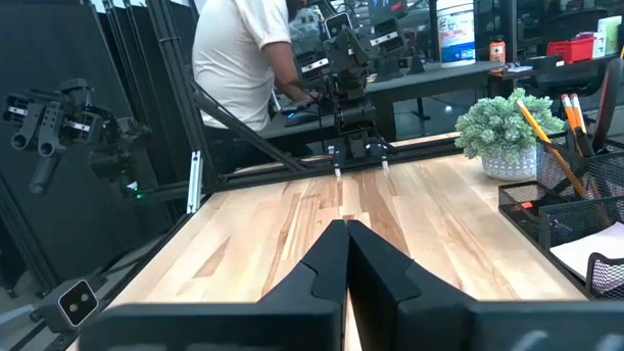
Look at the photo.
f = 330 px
Q1. What's the range from the camera to the organizer at (572, 211)?
[A] 60.1 centimeters
[B] 19.7 centimeters
[C] 104.9 centimeters
[D] 34.4 centimeters
A1. [D] 34.4 centimeters

Q2. What's the range from the camera to pixel (608, 155)?
[A] 61.1 centimeters
[B] 18.1 centimeters
[C] 33.2 centimeters
[D] 112.3 centimeters
A2. [C] 33.2 centimeters

Q3. What's the range from the camera to pixel (85, 55)?
[A] 119.1 centimeters
[B] 393.7 centimeters
[C] 65.5 centimeters
[D] 216.5 centimeters
A3. [D] 216.5 centimeters

Q4. What's the range from the camera to pixel (4, 195)?
[A] 103.6 centimeters
[B] 173.7 centimeters
[C] 291.2 centimeters
[D] 61.8 centimeters
A4. [B] 173.7 centimeters

Q5. What's the range from the camera to pixel (336, 227)?
[A] 16.3 centimeters
[B] 44.1 centimeters
[C] 9.9 centimeters
[D] 26.8 centimeters
A5. [C] 9.9 centimeters

